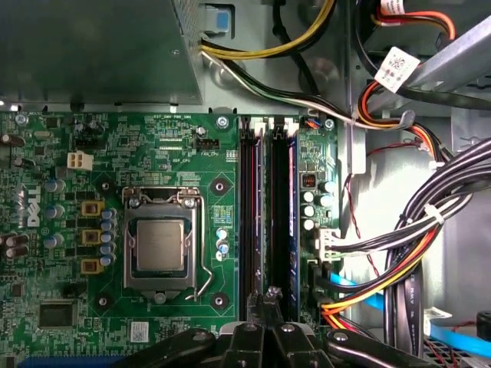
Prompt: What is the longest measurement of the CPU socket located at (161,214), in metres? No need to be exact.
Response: 0.07

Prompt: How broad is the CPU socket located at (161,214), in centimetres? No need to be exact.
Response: 5

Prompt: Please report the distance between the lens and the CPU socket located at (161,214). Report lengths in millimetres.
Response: 196

